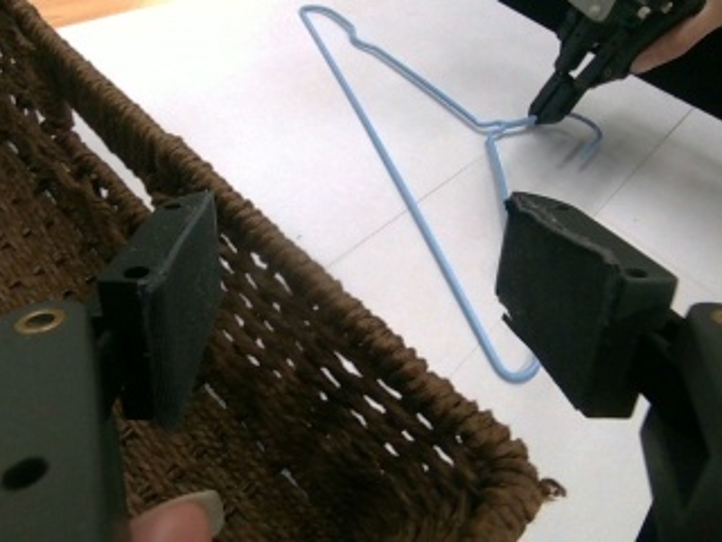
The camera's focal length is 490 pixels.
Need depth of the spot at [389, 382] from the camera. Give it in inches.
5.0
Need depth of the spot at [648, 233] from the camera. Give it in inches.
14.8
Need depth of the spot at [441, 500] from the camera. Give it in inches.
5.1
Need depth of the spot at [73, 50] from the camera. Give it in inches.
7.1
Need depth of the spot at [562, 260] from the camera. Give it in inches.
3.7
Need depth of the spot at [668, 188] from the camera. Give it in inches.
16.5
